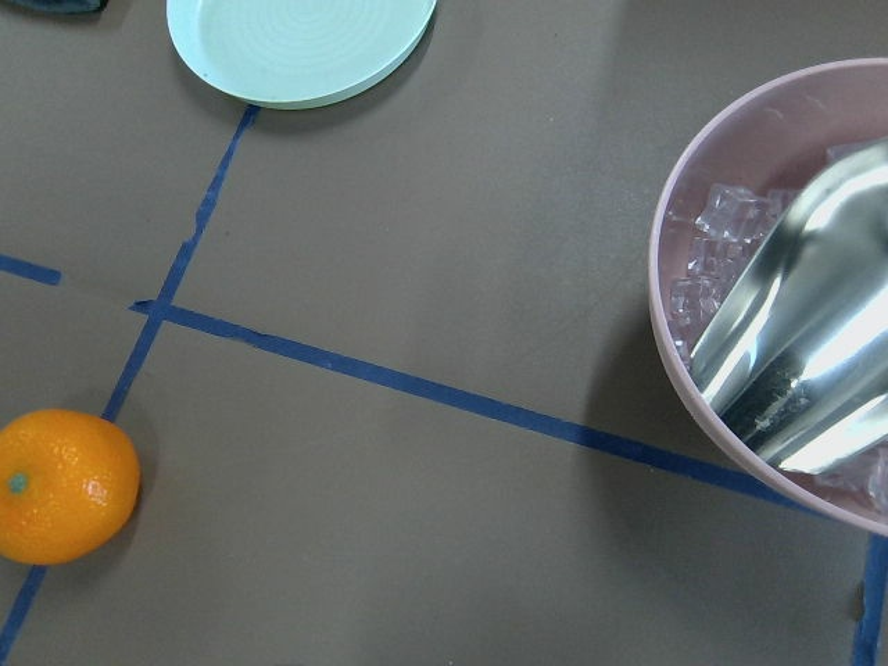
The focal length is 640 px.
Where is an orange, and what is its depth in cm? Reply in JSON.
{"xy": [70, 465], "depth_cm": 31.2}
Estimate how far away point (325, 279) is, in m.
0.38
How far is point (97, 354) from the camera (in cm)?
38.1
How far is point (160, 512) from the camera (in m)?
0.35
